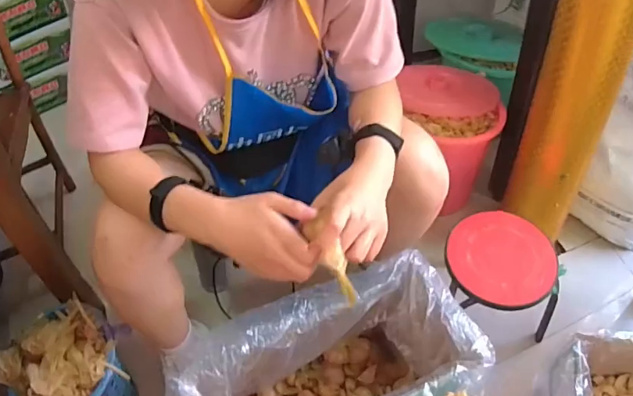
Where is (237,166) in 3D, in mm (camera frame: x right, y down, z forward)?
(-139, -56, 835)

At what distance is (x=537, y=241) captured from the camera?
2.798ft

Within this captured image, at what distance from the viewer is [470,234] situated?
0.886 meters

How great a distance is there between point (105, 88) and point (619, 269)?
1183 millimetres

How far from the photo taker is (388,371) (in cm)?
86.6

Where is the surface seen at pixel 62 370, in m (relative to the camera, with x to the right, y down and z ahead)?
(-0.452, 0.280, 0.715)

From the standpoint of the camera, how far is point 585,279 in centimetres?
103.2

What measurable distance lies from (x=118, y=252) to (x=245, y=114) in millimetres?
268

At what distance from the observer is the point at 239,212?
0.522 m

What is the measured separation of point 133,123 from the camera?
23.86 inches

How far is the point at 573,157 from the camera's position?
86.3cm

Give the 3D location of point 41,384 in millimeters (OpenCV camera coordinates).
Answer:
(-473, 292, 669)

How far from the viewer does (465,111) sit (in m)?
1.070

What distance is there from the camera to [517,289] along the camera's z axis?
0.805 m
